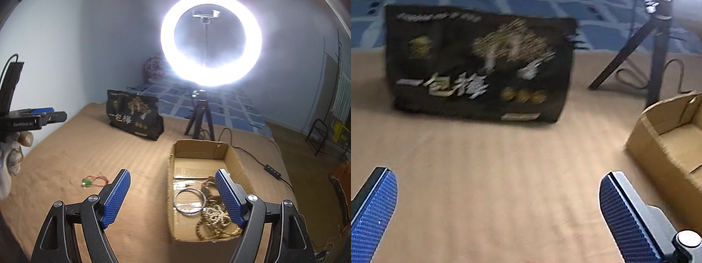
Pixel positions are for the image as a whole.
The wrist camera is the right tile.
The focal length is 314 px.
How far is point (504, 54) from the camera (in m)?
0.380
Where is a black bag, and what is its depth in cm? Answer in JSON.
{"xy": [481, 70], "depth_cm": 39.1}
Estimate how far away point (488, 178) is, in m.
0.346
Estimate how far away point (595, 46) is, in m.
0.650
